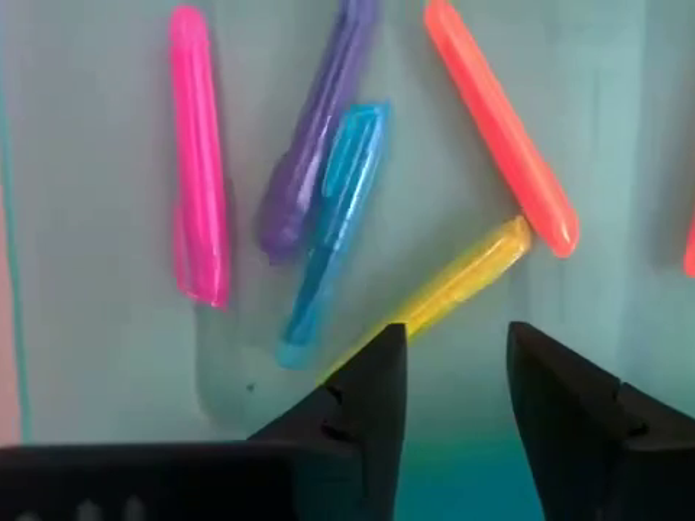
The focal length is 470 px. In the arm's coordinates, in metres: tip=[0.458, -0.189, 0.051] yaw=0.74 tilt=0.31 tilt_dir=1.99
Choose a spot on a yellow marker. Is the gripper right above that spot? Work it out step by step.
Yellow marker: pixel (452, 287)
Spot straight below the gripper: (436, 306)
Gap right in the image ≈ 0.005 m
Gap up in the image ≈ 0.006 m
Image right, in the arm's axes = (cos(yaw), sin(yaw)) = (cos(0.74), sin(0.74)) = (0.738, 0.674)
Image up, in the arm's axes = (-sin(yaw), cos(yaw)) = (-0.674, 0.738)
Move = gap right × image right + gap up × image up = 0.005 × (0.738, 0.674) + 0.006 × (-0.674, 0.738) = (0.000, 0.008) m
Goal = tip + move = (0.458, -0.189) + (0.000, 0.008) = (0.458, -0.181) m
Length of the move = √(0.000² + 0.008²) = 0.008 m
Lined up (within 0.02 m)? 0.008 < 0.02, so yes
